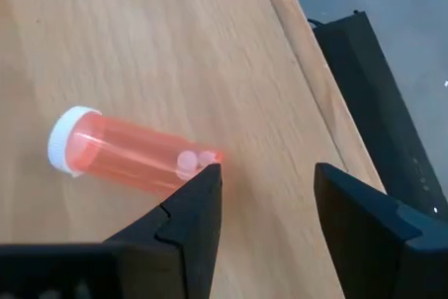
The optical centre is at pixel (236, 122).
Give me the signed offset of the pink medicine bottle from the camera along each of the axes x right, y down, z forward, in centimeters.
-5.9, 1.1, 13.5
